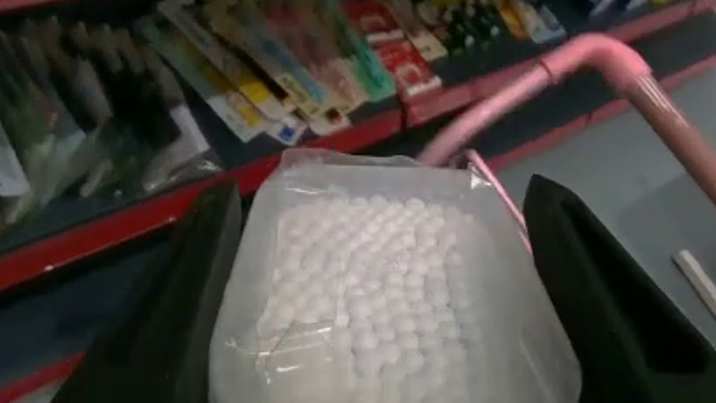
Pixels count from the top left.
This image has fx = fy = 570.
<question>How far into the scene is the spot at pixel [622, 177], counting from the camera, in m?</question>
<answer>The z-distance from the camera to the spot at pixel [622, 177] is 1.542 m.</answer>
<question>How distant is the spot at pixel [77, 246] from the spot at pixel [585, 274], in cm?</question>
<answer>The straight-line distance between the spot at pixel [585, 274] and the spot at pixel [77, 246] is 67.8 cm.</answer>
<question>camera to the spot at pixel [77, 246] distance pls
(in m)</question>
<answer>In this image, the depth of the spot at pixel [77, 246] is roughly 0.664 m.</answer>
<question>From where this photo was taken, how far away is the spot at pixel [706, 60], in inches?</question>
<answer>Relative to the camera, the spot at pixel [706, 60] sits at a depth of 64.0 in.</answer>
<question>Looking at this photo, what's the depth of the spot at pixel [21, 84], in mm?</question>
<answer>The camera is separated from the spot at pixel [21, 84] by 630 mm.</answer>
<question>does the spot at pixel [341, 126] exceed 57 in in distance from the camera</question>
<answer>no</answer>
